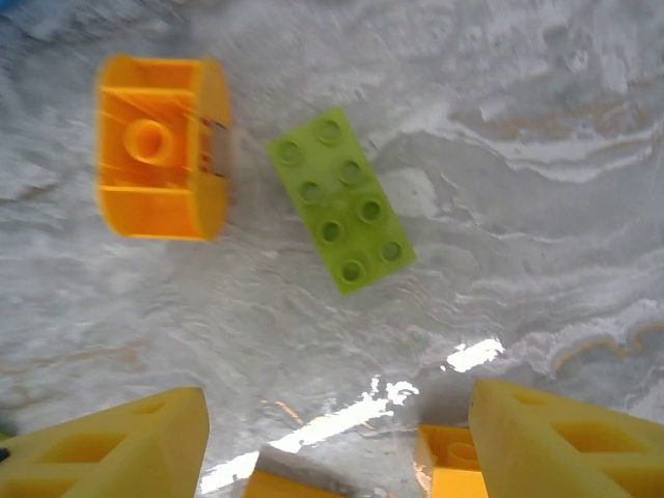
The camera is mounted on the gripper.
Wiping the photo from its left edge toward its right edge, which gets reached sooner, the lime green lego near [324, 168] or the orange hollow frame lego near [164, 123]?
The orange hollow frame lego.

From the wrist camera's view, which side of the orange hollow frame lego near [164, 123] faces away from the gripper: left or right?
Left.

